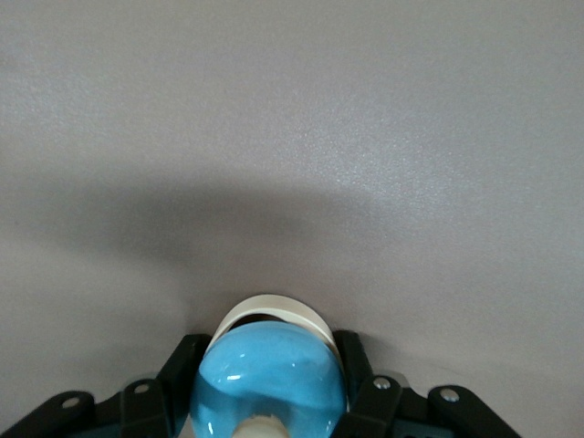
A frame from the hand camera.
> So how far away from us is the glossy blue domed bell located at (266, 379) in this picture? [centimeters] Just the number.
11.6
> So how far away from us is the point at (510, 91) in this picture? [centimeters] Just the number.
14.2
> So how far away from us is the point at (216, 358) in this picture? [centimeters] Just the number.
12.2
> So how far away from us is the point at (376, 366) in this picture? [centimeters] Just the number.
15.1
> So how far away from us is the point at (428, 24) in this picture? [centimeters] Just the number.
14.0
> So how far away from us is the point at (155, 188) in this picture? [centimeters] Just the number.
14.5
